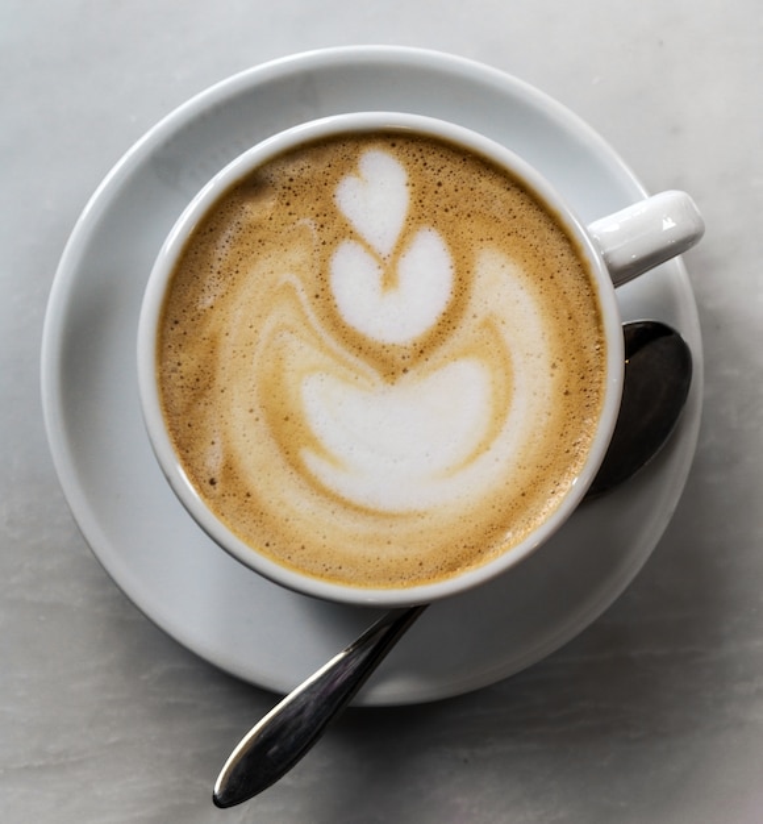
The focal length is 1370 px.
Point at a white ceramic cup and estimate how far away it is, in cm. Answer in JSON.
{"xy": [596, 242], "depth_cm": 28.7}
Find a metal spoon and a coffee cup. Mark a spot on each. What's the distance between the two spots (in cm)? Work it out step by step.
Metal spoon: pixel (366, 653), depth ≈ 31.0 cm
Coffee cup: pixel (387, 353), depth ≈ 29.0 cm
Gap in the image plane ≈ 6.7 cm
Depth gap = 31.0 - 29.0 = 2.0 cm
Straight-line distance = √(gap in the image plane² + depth gap²) = √(6.7² + 2.0²) = 7.0 cm
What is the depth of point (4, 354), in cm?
34.9
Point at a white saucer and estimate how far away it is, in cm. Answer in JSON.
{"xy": [132, 469], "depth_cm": 31.5}
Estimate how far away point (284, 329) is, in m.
0.290
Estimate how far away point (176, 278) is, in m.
0.289
